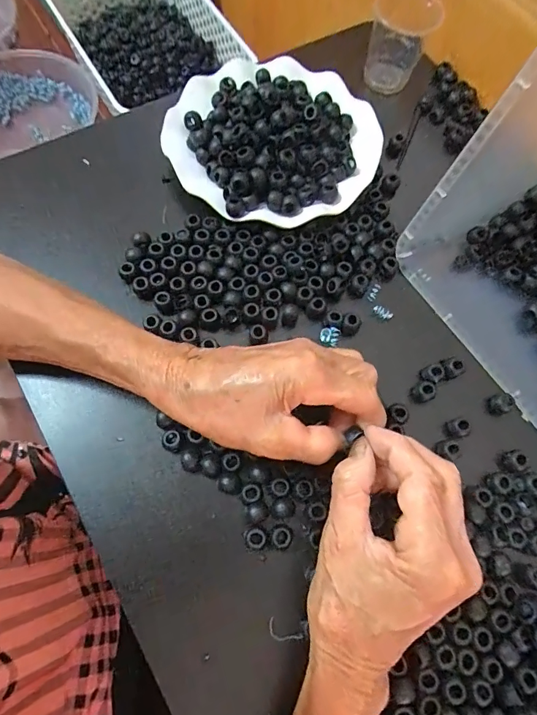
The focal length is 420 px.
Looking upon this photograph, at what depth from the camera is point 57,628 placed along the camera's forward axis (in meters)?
0.30

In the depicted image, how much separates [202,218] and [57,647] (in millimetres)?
331

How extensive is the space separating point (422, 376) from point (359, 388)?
4.27 inches

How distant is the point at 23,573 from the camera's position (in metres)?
0.30

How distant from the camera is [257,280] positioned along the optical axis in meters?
0.33

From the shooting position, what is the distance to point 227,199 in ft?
1.09

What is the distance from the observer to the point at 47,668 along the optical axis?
276 mm

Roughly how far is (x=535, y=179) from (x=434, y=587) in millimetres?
329

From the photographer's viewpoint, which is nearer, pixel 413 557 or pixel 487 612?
pixel 413 557

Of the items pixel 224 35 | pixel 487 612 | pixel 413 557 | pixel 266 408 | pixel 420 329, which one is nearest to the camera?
pixel 413 557

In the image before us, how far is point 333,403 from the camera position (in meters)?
0.23

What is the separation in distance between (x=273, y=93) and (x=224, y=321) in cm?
19.4

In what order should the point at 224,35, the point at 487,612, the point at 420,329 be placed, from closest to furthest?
1. the point at 487,612
2. the point at 420,329
3. the point at 224,35

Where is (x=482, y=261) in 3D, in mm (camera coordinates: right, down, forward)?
(176, -79, 343)

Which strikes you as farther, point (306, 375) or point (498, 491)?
point (498, 491)

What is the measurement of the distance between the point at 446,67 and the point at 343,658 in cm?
50.8

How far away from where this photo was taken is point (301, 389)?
0.710 ft

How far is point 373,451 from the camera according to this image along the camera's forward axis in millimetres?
228

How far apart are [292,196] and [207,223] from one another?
7.2 centimetres

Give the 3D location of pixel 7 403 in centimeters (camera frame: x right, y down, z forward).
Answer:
(-67.9, 12.0, 108.3)

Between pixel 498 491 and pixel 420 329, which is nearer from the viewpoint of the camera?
pixel 498 491

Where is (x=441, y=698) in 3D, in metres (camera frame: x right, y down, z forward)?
(0.100, 0.196, 0.239)

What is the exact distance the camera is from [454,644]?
0.817 feet
